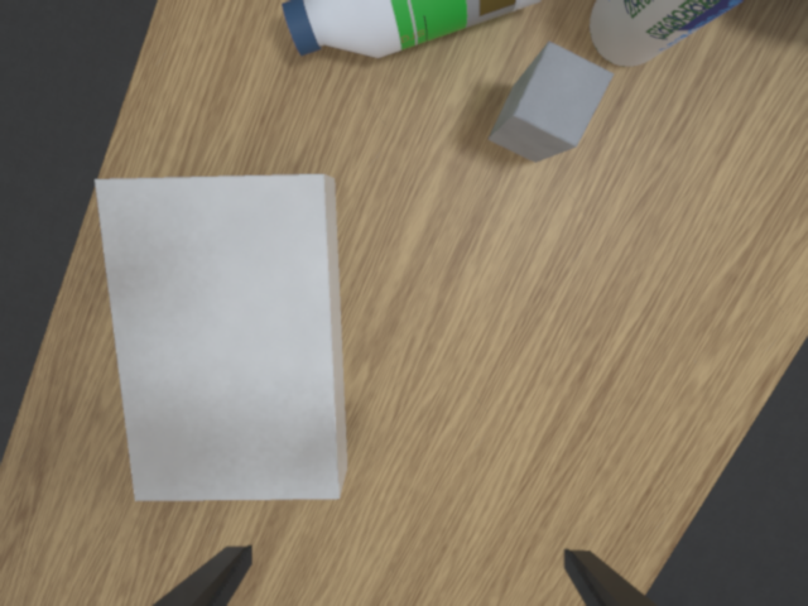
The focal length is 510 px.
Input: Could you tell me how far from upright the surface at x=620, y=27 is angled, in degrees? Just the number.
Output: 0
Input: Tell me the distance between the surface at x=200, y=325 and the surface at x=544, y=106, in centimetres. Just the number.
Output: 24
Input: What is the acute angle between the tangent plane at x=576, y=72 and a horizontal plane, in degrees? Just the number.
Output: 0
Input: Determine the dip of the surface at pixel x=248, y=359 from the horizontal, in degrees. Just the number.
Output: 0
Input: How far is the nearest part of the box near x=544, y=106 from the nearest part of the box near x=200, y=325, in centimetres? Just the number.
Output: 11
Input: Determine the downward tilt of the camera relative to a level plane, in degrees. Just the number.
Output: 80
